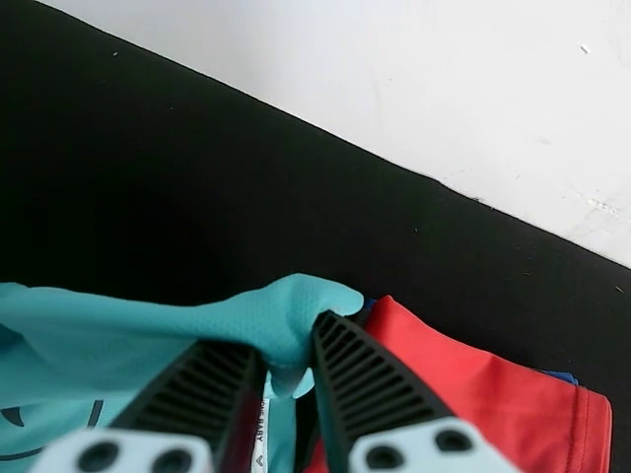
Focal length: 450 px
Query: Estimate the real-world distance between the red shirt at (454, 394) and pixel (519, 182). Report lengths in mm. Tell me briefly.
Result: My estimate is 229 mm.
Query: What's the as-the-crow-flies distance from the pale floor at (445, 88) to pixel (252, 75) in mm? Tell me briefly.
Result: Estimated: 162 mm.
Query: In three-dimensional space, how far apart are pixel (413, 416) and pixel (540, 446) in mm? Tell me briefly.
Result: About 225 mm, straight-line.
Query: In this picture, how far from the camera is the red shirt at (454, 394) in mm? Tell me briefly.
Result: Looks like 267 mm.
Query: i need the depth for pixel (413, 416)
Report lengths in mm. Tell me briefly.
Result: Somewhere near 86 mm.
